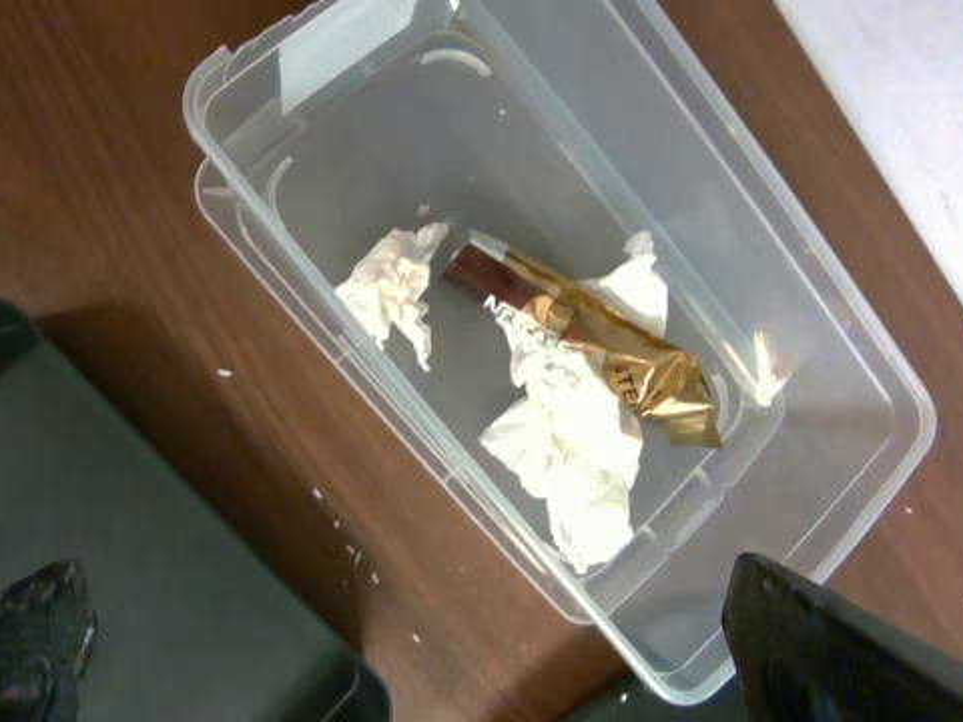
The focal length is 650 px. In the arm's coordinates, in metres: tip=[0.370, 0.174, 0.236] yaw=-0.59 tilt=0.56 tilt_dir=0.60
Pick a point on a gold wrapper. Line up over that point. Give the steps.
Gold wrapper: at (651, 372)
Going straight down, the gripper lands at: (305, 455)
Error right in the image ≈ 0.169 m
Error up in the image ≈ 0.044 m
Image right, in the arm's axes = (cos(yaw), sin(yaw)) = (cos(-0.59), sin(-0.59)) = (0.831, -0.556)
Image up, in the arm's axes = (-sin(yaw), cos(yaw)) = (0.556, 0.831)
Move = error right · image right + error up · image up = 0.169 · (0.831, -0.556) + 0.044 · (0.556, 0.831) = (0.165, -0.057) m
Goal = tip + move = (0.370, 0.174) + (0.165, -0.057) = (0.535, 0.117) m
Distance to move = √(0.165² + (-0.057)²) = 0.175 m
Lined up already (within 0.02 m)? 0.175 ≥ 0.02, so no
